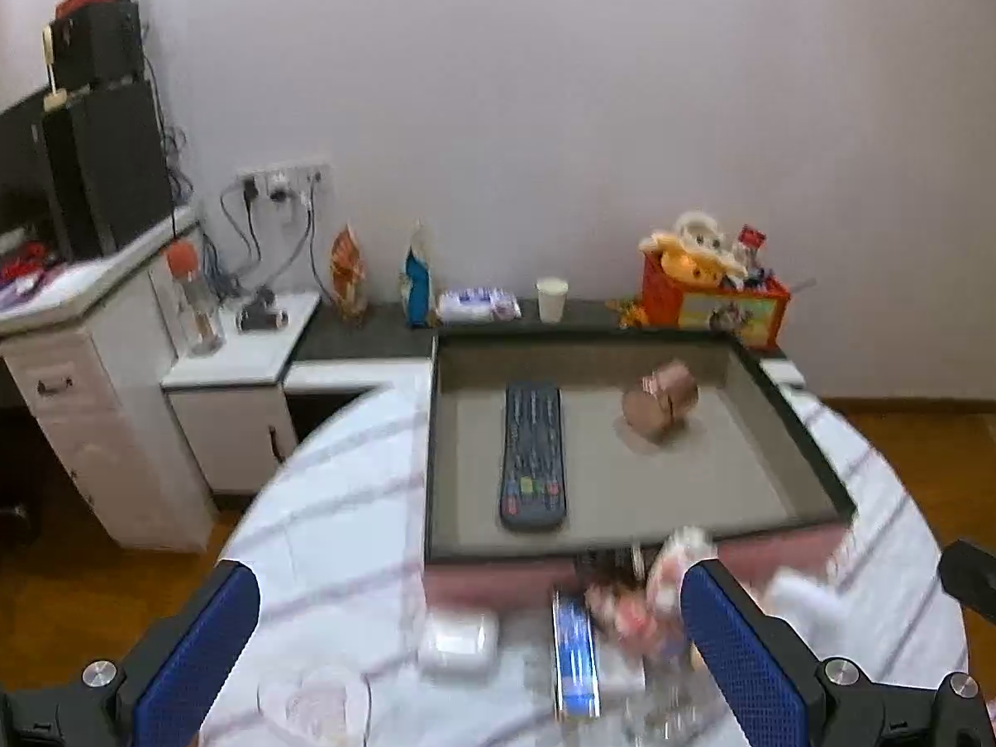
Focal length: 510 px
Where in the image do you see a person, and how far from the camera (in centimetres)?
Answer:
not found
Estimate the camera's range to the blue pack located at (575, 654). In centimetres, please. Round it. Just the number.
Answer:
23
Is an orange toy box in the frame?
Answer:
yes
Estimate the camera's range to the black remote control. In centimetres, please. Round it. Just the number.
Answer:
37
